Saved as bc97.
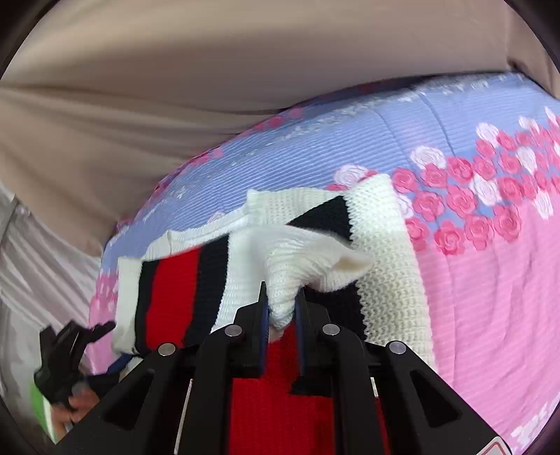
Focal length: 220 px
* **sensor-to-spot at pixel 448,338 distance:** 111 mm
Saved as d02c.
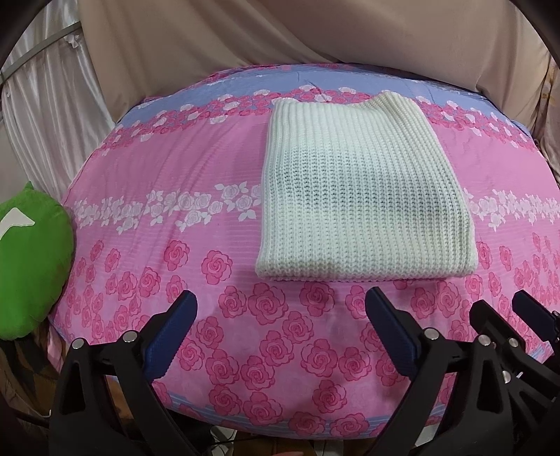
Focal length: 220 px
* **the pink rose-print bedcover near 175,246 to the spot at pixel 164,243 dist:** 18 mm
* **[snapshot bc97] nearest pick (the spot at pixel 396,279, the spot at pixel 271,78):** the spot at pixel 396,279
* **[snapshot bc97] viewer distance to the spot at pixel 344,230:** 175 mm
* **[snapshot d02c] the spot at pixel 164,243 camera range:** 250 mm
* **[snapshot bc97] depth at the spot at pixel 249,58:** 248 mm
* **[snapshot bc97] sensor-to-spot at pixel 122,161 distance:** 446 mm
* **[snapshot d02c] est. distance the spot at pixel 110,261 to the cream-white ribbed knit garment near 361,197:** 346 mm
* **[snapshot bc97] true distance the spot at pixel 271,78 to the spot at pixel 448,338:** 406 mm
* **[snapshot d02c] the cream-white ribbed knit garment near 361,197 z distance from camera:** 192 mm
